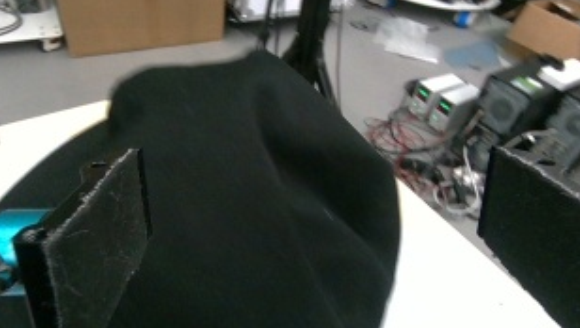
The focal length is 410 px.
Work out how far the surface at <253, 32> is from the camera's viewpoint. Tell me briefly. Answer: 2.23 m or so.
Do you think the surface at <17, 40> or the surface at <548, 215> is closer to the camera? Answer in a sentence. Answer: Pretty sure it's the surface at <548, 215>.
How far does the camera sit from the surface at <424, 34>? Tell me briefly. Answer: 2.48 m from the camera.
